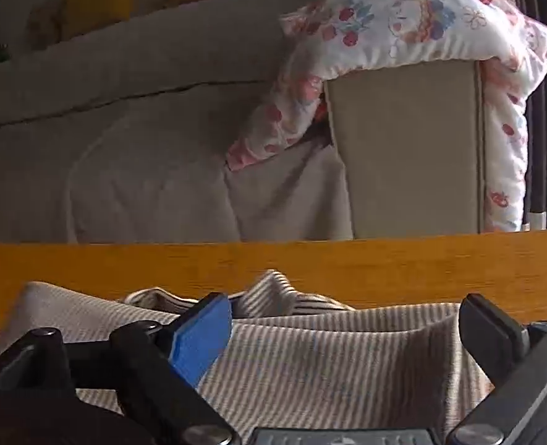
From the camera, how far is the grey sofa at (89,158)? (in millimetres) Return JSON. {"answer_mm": 1014}
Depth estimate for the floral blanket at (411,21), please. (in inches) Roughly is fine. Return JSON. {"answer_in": 22}
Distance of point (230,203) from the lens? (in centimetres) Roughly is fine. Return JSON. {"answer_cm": 83}
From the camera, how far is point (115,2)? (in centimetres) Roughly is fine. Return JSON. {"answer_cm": 153}
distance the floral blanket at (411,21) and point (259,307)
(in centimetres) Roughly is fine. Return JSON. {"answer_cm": 48}
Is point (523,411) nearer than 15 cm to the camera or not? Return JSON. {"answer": true}
